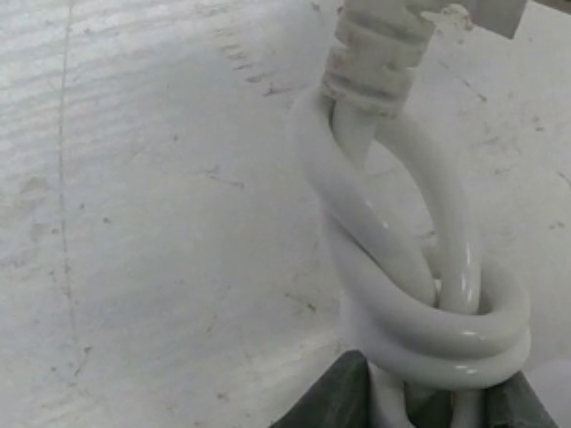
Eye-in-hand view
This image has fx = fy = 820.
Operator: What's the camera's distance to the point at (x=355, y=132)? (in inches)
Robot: 4.5
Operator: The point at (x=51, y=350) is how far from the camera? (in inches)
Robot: 8.3
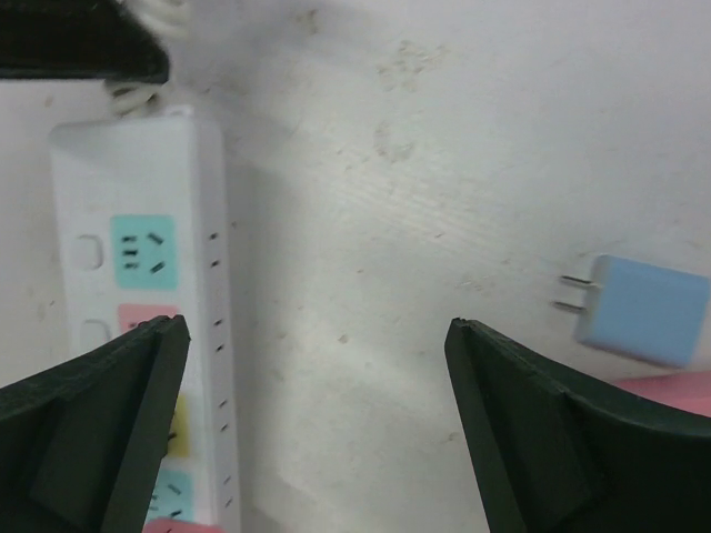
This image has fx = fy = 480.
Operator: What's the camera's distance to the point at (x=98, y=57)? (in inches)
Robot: 7.3
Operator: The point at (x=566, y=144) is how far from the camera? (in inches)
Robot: 9.9
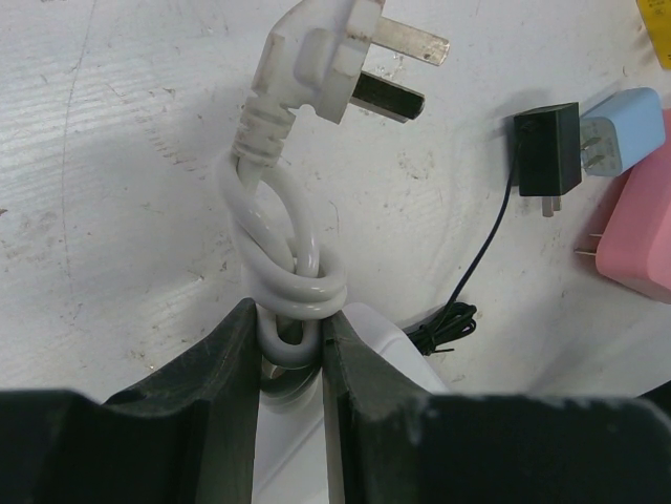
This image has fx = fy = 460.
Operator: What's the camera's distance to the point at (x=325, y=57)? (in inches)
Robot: 4.0
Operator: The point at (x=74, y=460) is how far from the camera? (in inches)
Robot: 1.4
